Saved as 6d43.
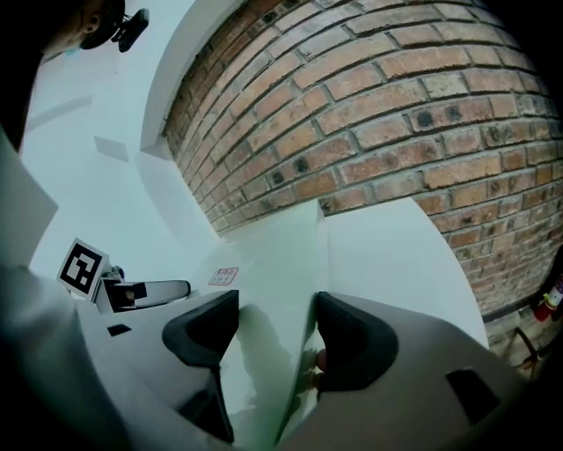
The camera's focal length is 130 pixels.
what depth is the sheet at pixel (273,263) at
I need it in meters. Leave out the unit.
0.135
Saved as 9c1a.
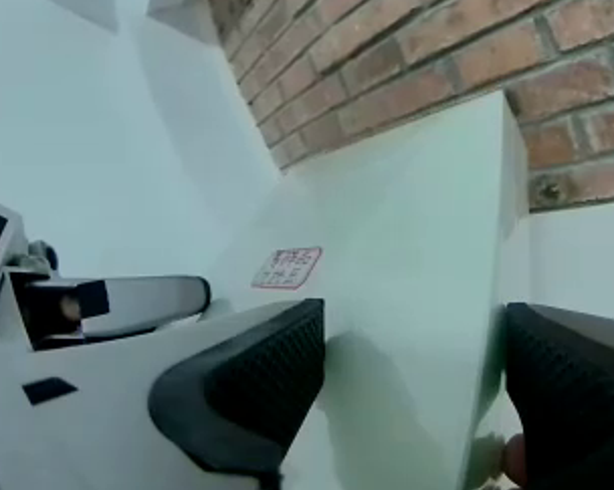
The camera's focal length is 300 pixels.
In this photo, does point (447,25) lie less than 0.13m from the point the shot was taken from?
nope
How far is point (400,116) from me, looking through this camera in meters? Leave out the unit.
0.386
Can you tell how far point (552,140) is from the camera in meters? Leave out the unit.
0.242
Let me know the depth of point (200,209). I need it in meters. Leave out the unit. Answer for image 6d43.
0.642
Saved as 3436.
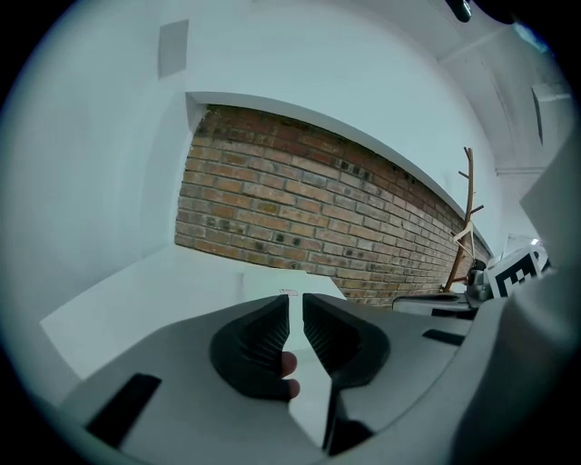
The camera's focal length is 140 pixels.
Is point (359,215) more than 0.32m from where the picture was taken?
yep
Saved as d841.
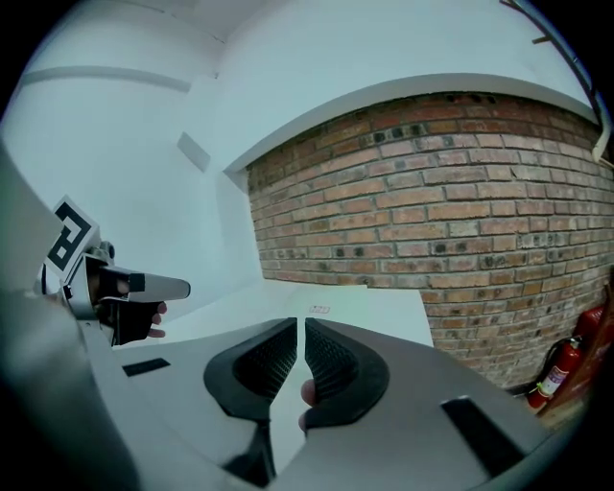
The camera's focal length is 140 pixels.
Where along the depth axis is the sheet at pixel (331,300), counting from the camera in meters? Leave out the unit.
0.382
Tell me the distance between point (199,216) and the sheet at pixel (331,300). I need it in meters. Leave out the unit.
0.767
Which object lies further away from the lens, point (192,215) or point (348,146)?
point (192,215)
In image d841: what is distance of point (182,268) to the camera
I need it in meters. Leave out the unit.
0.562
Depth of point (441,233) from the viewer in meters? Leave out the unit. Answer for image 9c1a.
0.104
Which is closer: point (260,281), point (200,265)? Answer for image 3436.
point (260,281)
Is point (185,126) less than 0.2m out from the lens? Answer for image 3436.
nope
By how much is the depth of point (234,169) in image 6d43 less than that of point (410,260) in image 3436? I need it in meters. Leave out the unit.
0.358
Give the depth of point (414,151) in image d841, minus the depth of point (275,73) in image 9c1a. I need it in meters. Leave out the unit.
-0.193
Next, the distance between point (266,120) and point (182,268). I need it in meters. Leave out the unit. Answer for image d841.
0.755
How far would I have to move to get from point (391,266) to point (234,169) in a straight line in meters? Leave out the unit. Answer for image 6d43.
0.465
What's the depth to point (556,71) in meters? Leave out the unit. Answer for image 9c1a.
0.196
